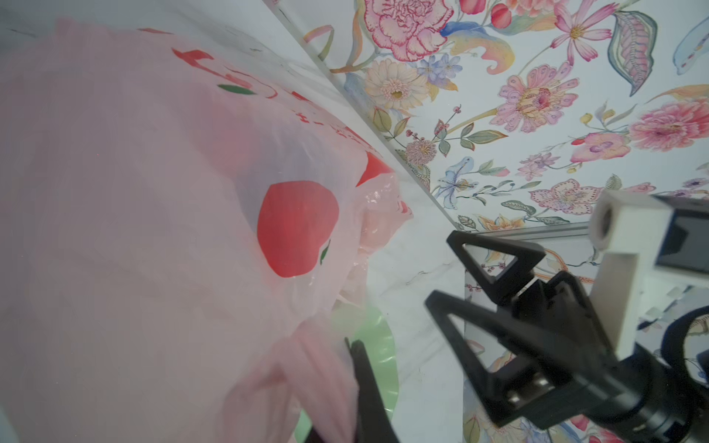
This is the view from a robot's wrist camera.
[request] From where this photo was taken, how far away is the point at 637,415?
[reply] 15.2 centimeters
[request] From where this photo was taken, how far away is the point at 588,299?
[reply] 18.2 centimeters
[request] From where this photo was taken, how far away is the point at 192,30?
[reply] 30.7 centimeters
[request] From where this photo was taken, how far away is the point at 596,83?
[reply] 44.5 centimeters
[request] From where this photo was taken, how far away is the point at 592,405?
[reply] 13.3 centimeters
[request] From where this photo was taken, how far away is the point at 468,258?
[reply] 24.8 centimeters
